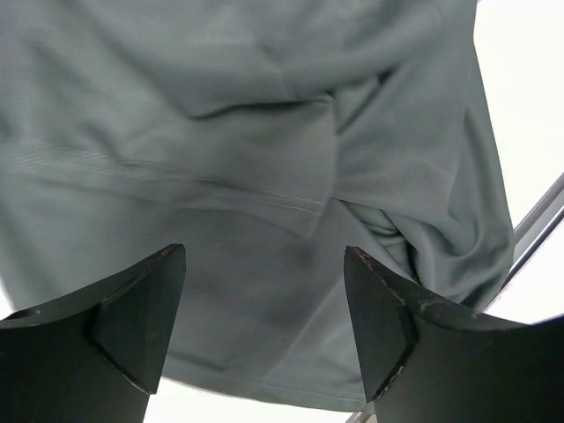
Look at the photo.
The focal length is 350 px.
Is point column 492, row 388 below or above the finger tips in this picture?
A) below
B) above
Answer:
A) below
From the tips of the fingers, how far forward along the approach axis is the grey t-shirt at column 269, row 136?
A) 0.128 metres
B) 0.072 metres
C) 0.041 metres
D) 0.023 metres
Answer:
B) 0.072 metres
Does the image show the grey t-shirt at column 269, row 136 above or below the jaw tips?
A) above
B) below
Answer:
A) above
